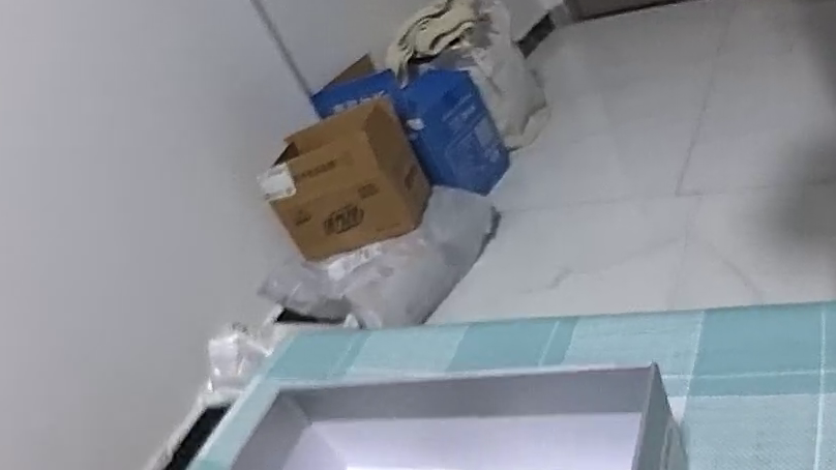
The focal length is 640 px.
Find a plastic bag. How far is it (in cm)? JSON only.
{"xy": [395, 280], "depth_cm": 112.3}
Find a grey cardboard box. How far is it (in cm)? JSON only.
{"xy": [499, 443], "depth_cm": 26.7}
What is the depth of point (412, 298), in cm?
114.2
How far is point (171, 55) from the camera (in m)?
1.05
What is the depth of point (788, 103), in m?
1.28
